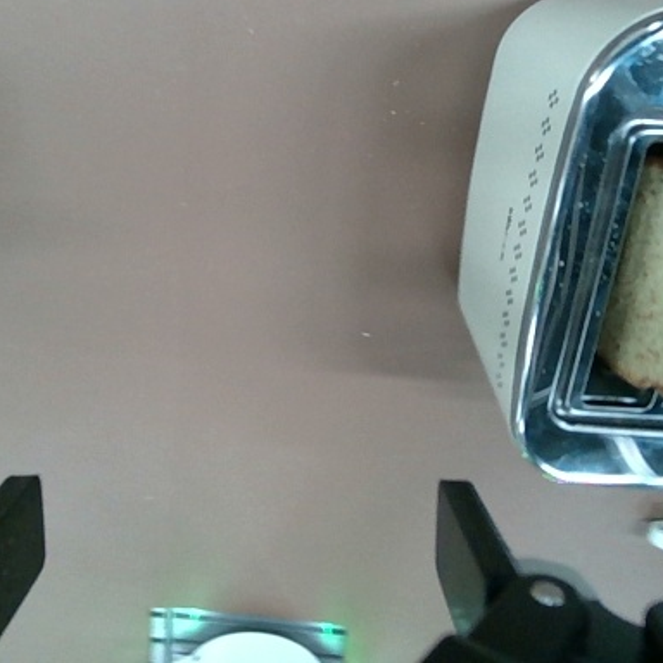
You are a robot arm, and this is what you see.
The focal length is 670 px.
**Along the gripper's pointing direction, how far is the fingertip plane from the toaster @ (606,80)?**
Moving straight along its axis, the tool tip reaches the level of the toaster @ (606,80) after 5.2 in.

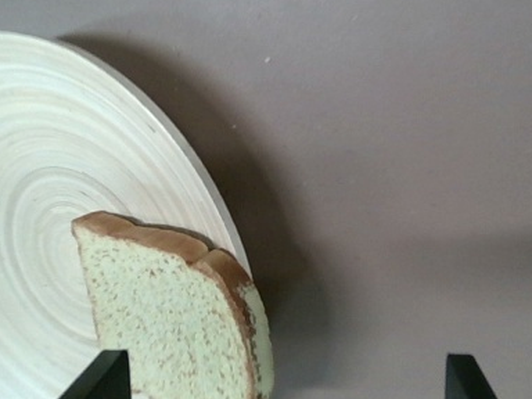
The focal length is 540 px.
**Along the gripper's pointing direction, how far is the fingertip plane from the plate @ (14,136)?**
Moving straight along its axis, the tool tip reaches the level of the plate @ (14,136) after 7.2 in.

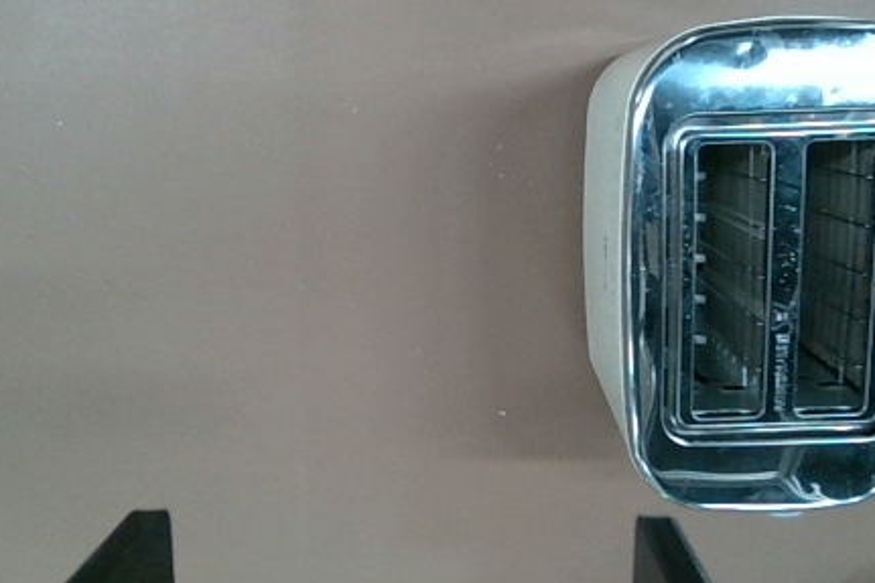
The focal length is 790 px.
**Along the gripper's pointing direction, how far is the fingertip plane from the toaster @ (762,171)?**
Moving straight along its axis, the tool tip reaches the level of the toaster @ (762,171) after 9.1 in.

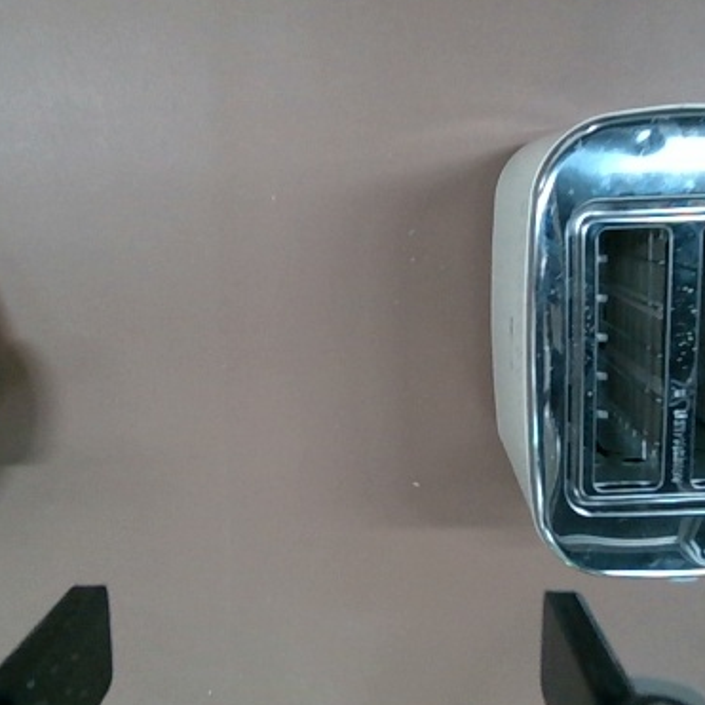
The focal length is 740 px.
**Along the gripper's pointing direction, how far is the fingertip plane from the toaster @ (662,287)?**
Moving straight along its axis, the tool tip reaches the level of the toaster @ (662,287) after 9.2 in.

